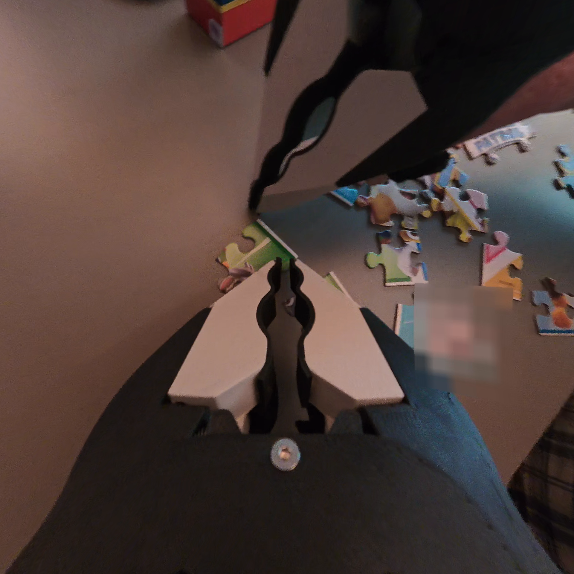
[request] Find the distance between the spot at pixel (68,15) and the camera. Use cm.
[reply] 16 cm.
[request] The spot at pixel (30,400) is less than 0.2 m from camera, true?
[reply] Yes.
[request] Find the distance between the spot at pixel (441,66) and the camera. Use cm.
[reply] 7 cm.
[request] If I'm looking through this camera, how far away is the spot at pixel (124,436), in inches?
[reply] 2 in.
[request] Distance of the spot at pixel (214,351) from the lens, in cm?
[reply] 8 cm.
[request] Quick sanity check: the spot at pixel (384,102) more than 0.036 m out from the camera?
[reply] Yes.
